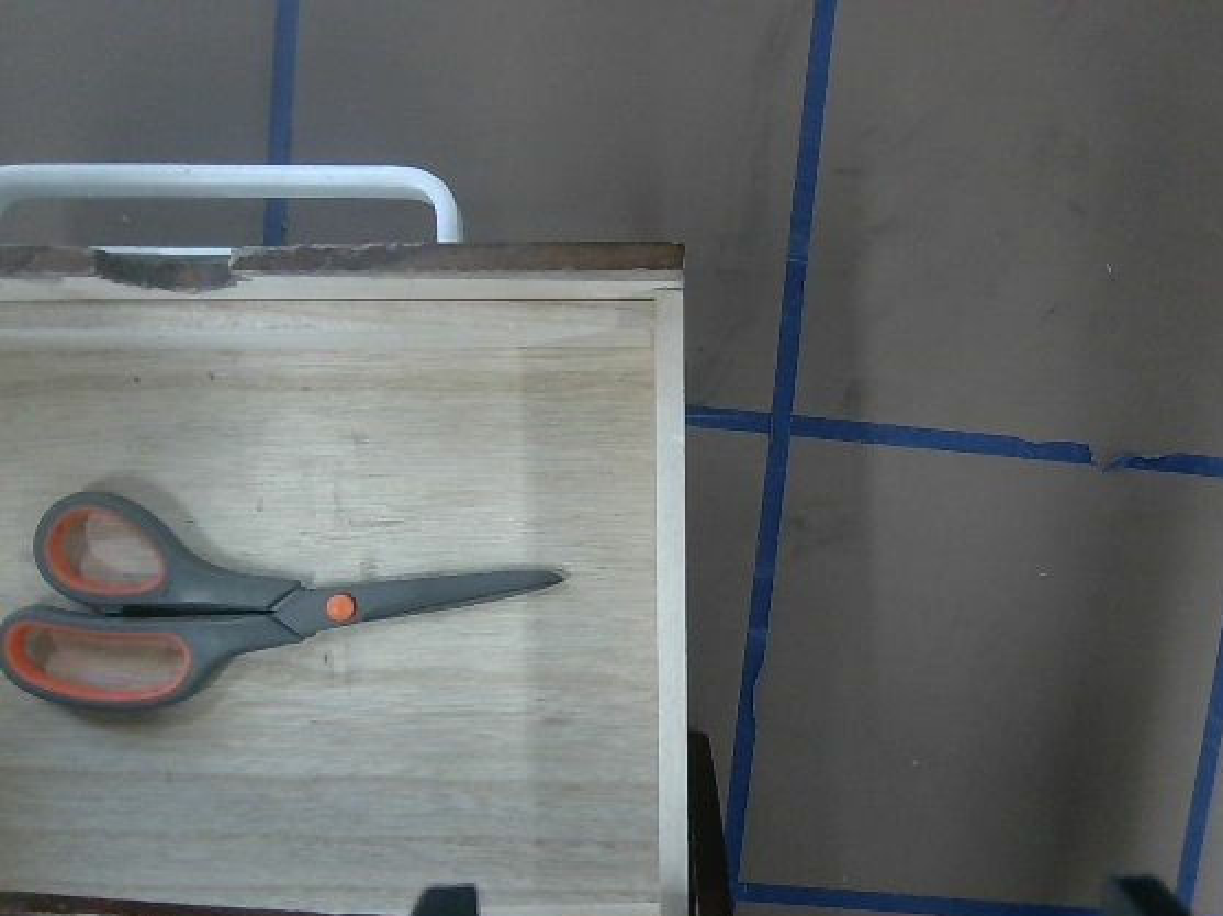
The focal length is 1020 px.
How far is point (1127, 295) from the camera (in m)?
0.492
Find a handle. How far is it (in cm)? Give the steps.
Pixel: (71, 657)
Edges: (147, 707), (150, 620)
Size in the image = √((150 - 147)² + (707 - 620)²) = 87 px
Actual size ≈ 3.2 cm
Distance = focal length × actual size / size in the image = 1020 × 3.2 / 87 = 37.5 cm
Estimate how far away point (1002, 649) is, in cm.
51.2
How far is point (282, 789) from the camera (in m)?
0.378
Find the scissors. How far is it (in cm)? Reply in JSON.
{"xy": [178, 613], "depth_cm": 37.1}
